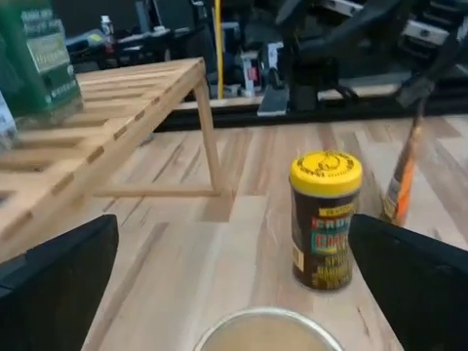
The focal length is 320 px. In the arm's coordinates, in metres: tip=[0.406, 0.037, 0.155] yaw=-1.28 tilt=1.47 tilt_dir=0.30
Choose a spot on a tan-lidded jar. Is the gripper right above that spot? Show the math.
Tan-lidded jar: at (266, 332)
Spot straight below the gripper: (242, 322)
Error right in the picture: about 0.009 m
Error up in the picture: about -0.001 m
Picture right, in the arm's axes = (cos(yaw), sin(yaw)) = (cos(-1.28), sin(-1.28)) = (0.287, -0.958)
Picture up, in the arm's axes = (-sin(yaw), cos(yaw)) = (0.958, 0.287)
Move = error right * picture right + error up * picture up = 0.009 * (0.287, -0.958) + (-0.001) * (0.958, 0.287) = (0.002, -0.009) m
New position = tip + move = (0.406, 0.037) + (0.002, -0.009) = (0.408, 0.028) m
Length of the move = sqrt(0.002^2 + (-0.009)^2) = 0.009 m
Lined up (within 0.02 m)? 0.009 < 0.02, so yes
